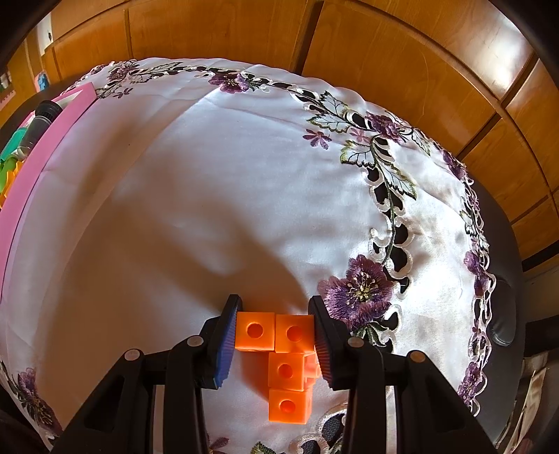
[request] When you look at this picture and think about how far things are from the camera, which would you say is nearer, the spot at (102, 143) or the spot at (412, 108)?
[reply] The spot at (102, 143).
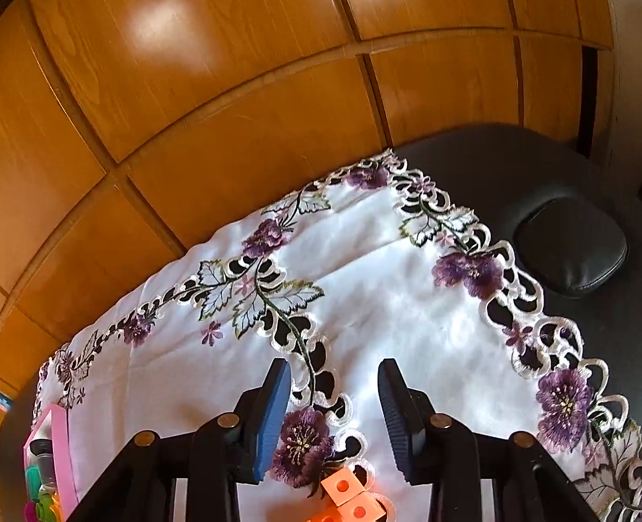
[request] When you look at this picture and think about how far things are from the camera, which would you say is nearer, the spot at (356, 93) or the spot at (363, 361)?
[reply] The spot at (363, 361).
